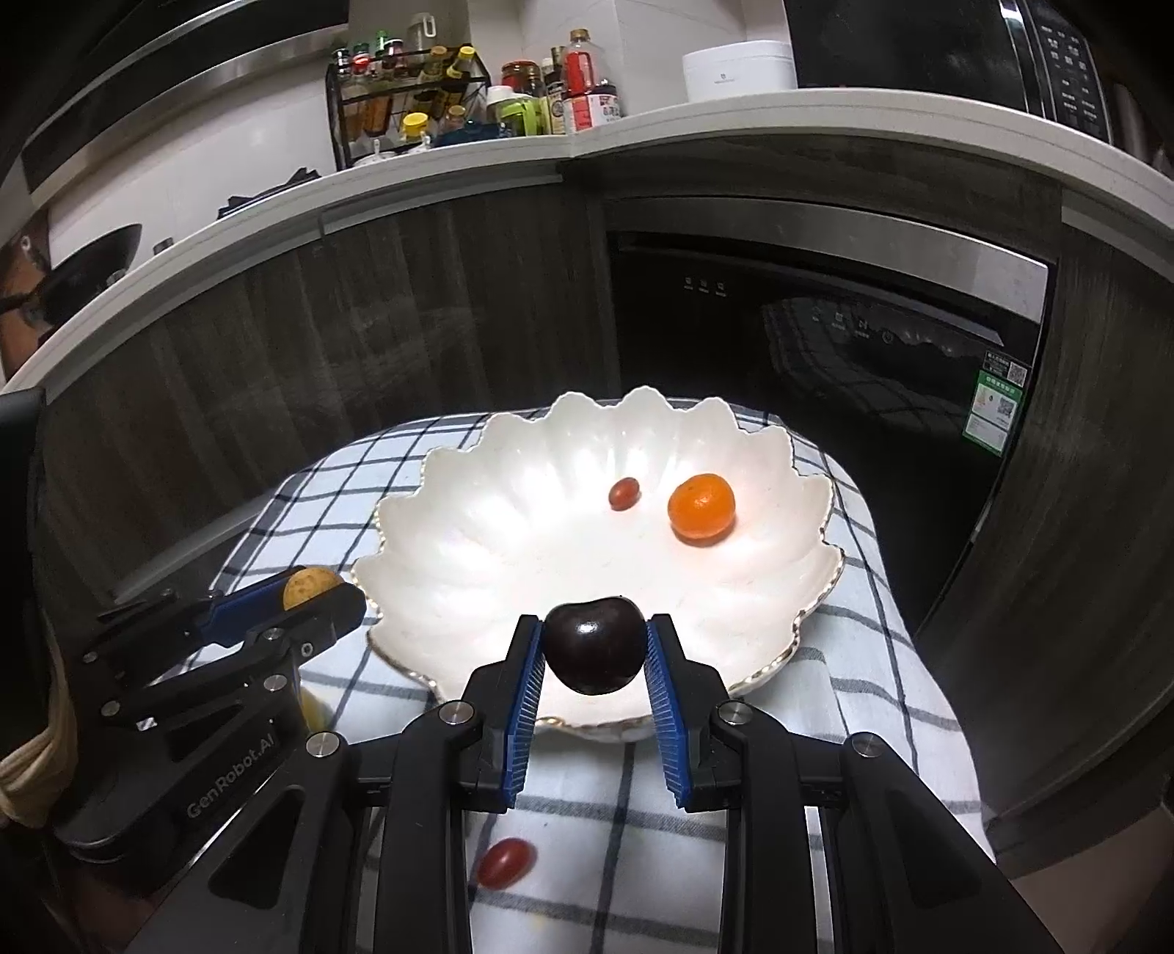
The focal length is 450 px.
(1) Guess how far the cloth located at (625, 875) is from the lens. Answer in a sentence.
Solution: Relative to the camera, the cloth located at (625, 875) sits at a depth of 15.1cm.
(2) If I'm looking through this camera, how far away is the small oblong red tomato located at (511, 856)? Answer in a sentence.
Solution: From the viewpoint of this photo, the small oblong red tomato located at (511, 856) is 15.2cm away.
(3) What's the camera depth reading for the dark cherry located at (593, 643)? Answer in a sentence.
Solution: The range from the camera to the dark cherry located at (593, 643) is 10.9cm.
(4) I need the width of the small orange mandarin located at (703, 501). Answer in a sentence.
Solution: The estimated width of the small orange mandarin located at (703, 501) is 4.5cm.
